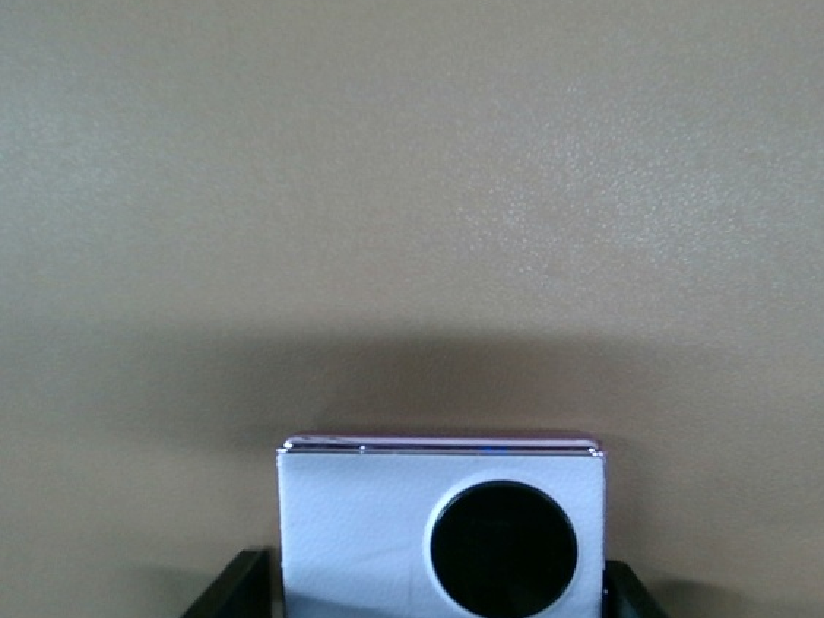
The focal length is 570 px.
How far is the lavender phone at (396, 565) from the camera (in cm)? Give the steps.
Real size ≈ 7.1 cm
Endpoints: (282, 565), (602, 565)
Apparent size = 602 − 282 = 320 px
Depth = focal length × real size / apparent size = 570 × 7.1 / 320 = 12.6 cm
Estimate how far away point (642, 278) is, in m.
0.130
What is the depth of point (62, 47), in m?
0.135
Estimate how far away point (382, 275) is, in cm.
13.5
